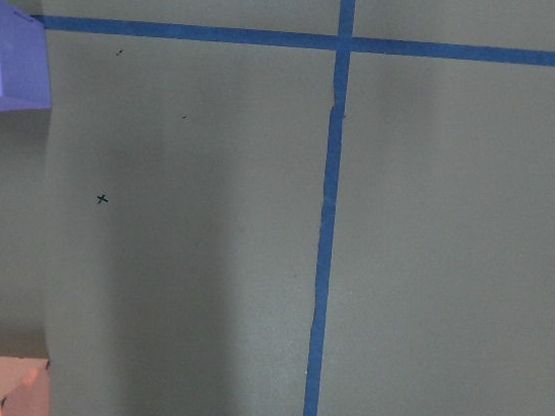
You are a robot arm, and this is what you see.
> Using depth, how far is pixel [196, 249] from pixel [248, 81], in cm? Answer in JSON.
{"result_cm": 12.7}
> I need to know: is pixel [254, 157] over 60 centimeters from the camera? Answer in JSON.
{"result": false}
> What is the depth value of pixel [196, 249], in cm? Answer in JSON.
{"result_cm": 34.1}
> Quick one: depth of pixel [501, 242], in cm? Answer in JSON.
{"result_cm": 33.9}
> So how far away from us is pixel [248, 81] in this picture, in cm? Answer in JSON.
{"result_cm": 32.8}
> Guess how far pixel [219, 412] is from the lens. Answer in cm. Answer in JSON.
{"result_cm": 35.4}
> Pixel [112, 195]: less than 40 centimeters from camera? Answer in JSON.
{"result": true}
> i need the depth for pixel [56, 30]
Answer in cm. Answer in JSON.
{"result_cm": 32.6}
